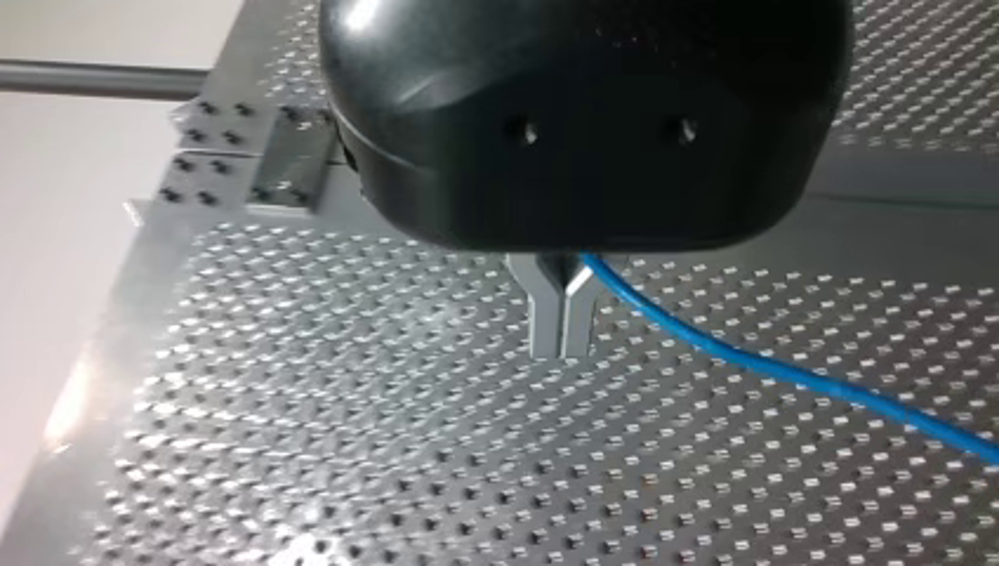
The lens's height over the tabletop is 413 millimetres.
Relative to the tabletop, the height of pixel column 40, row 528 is 0 millimetres.
